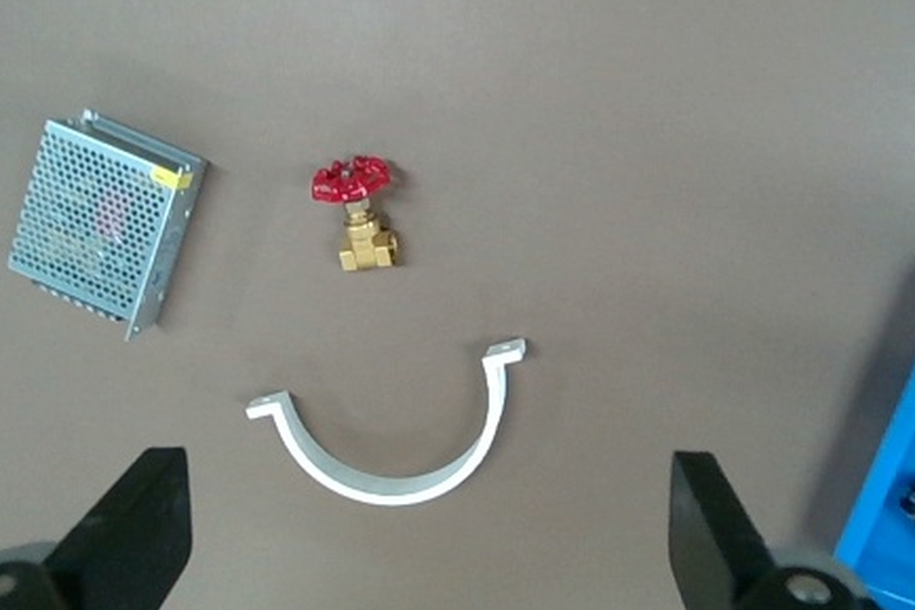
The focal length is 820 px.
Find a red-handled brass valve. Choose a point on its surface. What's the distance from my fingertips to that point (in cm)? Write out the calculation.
Where the fingertips would meet: at (429, 495), depth ≈ 16.4 cm
Red-handled brass valve: at (351, 182), depth ≈ 51.5 cm
Forward = object depth − fingertip depth = 51.5 − 16.4 = 35.1 cm
Right of the fingertips ≈ -7.2 cm
Down from the fingertips ≈ -6.5 cm
Total distance = √(forward² + right² + down²) = √(35.1² + (-7.2)² + (-6.5)²) = 36.4 cm
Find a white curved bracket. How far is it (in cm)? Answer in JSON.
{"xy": [393, 492], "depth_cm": 56.6}
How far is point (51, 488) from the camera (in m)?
0.62
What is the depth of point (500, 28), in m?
0.53
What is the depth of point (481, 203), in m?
0.55
